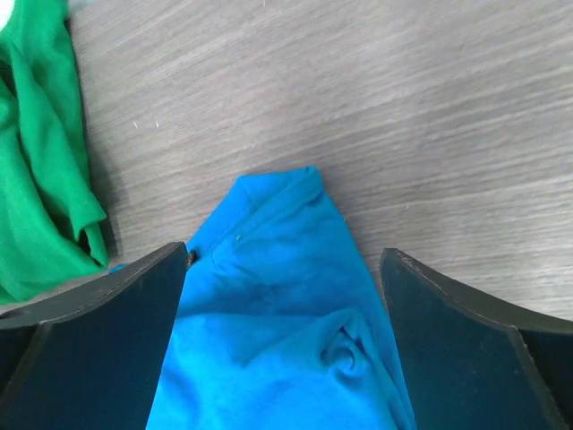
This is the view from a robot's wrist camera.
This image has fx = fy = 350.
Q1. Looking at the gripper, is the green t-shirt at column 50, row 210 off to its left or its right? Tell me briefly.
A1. From what I can see, left.

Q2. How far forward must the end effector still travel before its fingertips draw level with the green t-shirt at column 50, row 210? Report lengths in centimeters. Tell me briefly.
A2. 7.5 centimetres forward.

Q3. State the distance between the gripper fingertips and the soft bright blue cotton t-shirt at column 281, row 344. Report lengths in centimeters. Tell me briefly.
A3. My estimate: 6.0 centimetres.

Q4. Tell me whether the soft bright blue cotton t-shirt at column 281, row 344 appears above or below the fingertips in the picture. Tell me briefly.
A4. The soft bright blue cotton t-shirt at column 281, row 344 appears below the fingertips in the picture.

